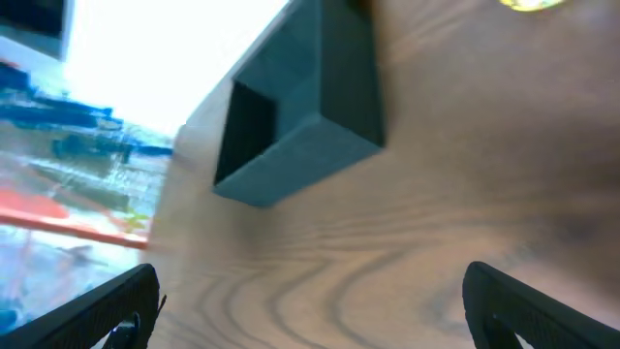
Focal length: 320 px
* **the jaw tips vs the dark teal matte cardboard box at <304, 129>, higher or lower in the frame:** lower
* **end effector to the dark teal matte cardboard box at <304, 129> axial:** 18.2cm
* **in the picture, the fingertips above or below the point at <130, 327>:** above
